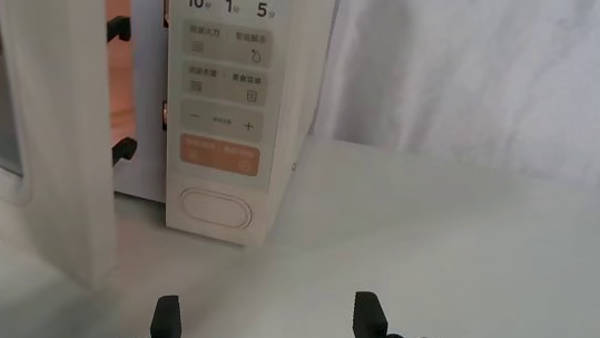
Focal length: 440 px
| the oval button at (212, 206) major axis length | 2.2 inches |
| the oval button at (212, 206) depth (from camera) | 13.3 inches |
